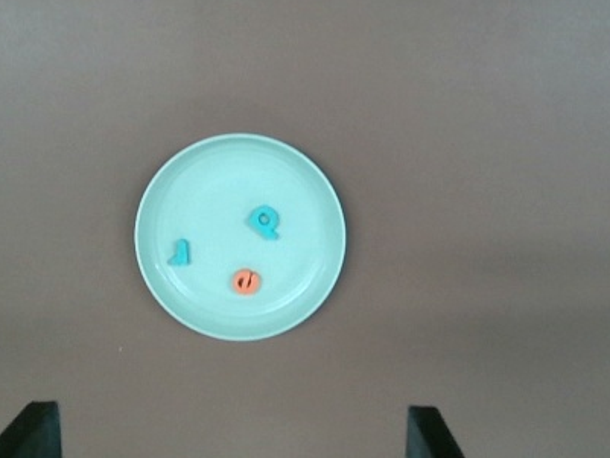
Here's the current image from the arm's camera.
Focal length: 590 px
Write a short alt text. A light turquoise plate holding three small letter-shaped pieces on a plain brown surface.
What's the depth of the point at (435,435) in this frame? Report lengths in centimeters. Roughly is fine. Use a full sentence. Along the camera's viewing axis, the point at (435,435) is 13 cm out.
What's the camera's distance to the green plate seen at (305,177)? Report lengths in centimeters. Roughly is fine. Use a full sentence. The camera is separated from the green plate seen at (305,177) by 56 cm.
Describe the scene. A round, light turquoise plate sits on a plain grey-brown surface. On it are three small letter-shaped pieces, two blue and one orange. Two dark gripper fingers show at the bottom edge of the view.
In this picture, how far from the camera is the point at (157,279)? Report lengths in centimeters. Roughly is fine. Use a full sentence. The point at (157,279) sits 57 cm from the camera.
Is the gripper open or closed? The gripper is open, with its two dark fingers set wide apart.
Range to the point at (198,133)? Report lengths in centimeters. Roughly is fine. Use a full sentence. The camera is separated from the point at (198,133) by 56 cm.
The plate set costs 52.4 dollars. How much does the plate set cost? 52.4 dollars
